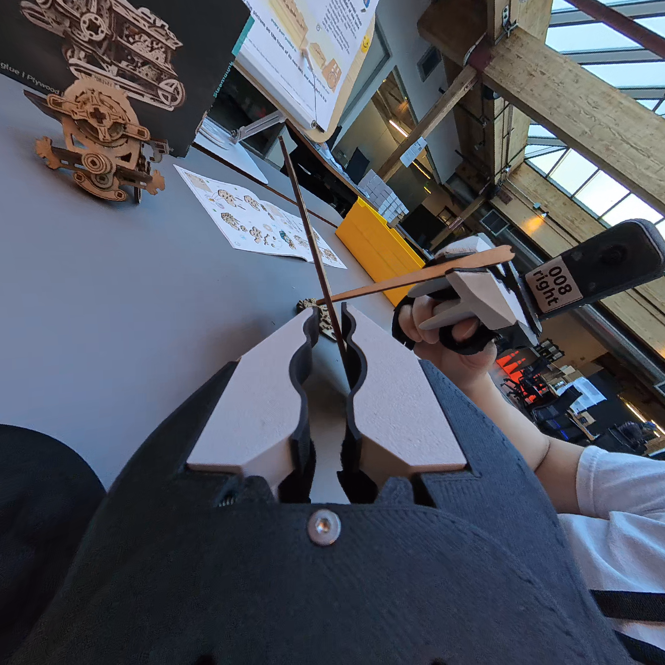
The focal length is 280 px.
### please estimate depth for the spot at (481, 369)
25.1 cm

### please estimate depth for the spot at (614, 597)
21.4 cm

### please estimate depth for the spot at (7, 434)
9.2 cm

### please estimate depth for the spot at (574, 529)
27.1 cm

